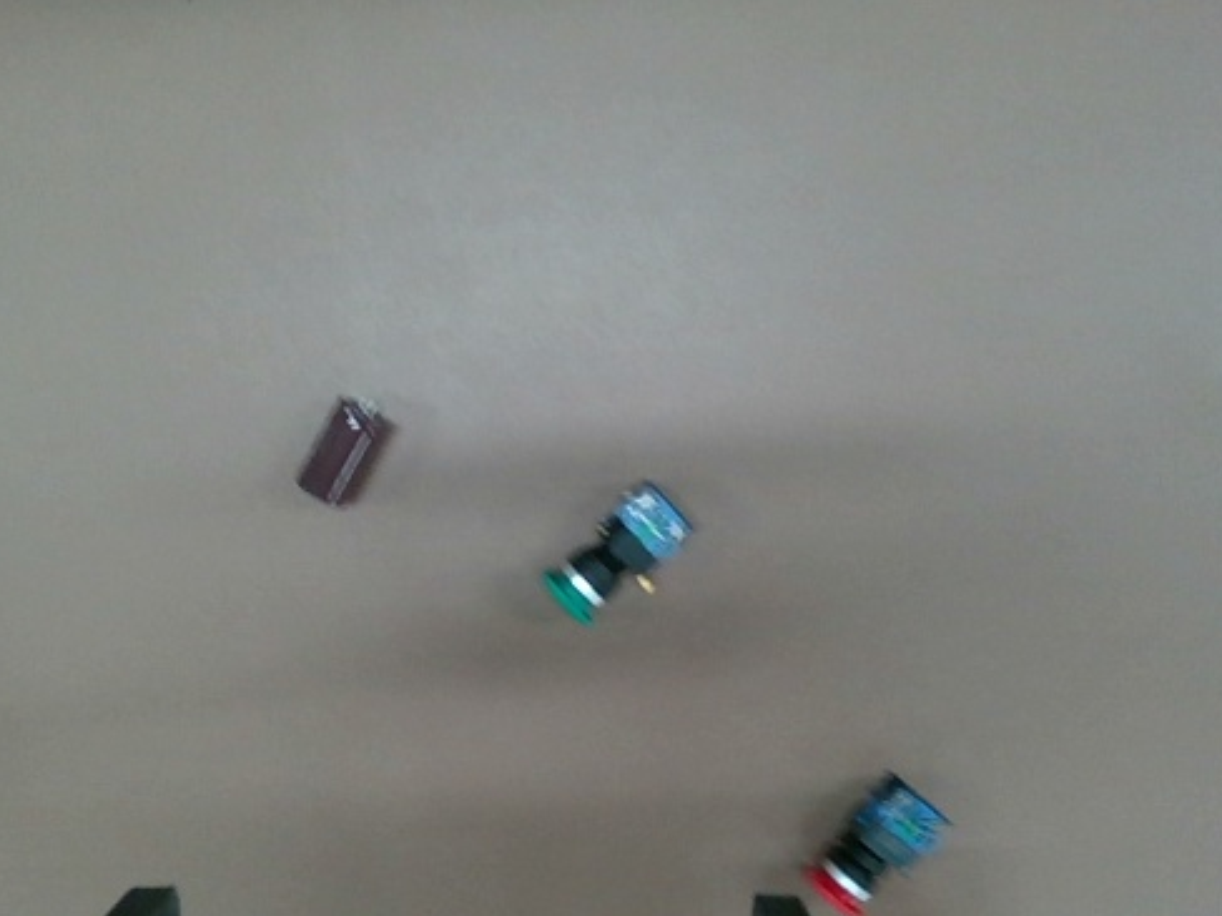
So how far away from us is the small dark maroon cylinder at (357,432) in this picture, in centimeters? 49.3 centimeters
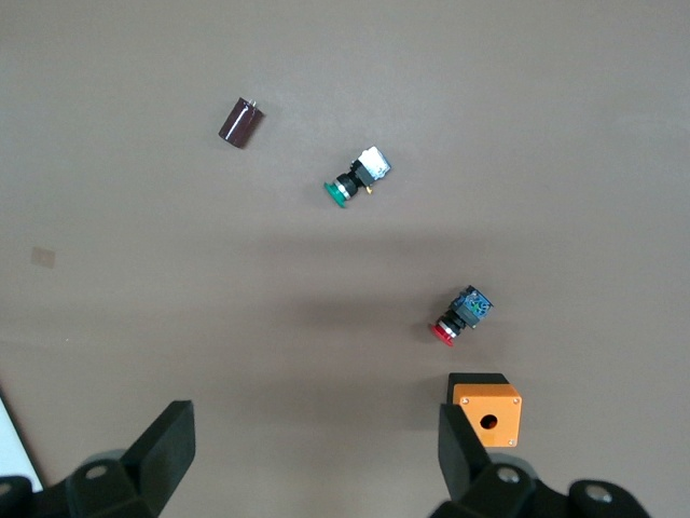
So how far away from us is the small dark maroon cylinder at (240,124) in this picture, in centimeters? 48.1 centimeters
